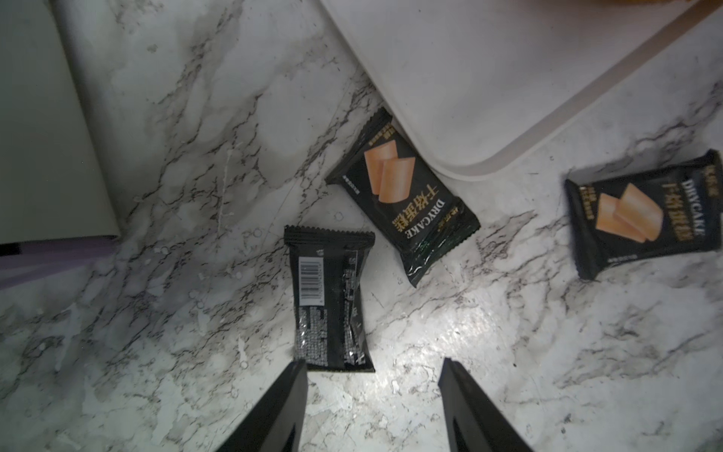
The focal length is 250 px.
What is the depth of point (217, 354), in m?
0.162
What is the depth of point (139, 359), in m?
0.165
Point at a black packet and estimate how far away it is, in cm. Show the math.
Position in the image: (651, 214)
Opposite edges: (640, 173), (657, 256)
Span in the image = sqrt((657 - 640)^2 + (256 - 173)^2) = 85 px
True span: about 4.1 cm
Depth = focal length * true span / span in the image = 250 * 4.1 / 85 = 12.1 cm
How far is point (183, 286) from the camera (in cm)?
16.0
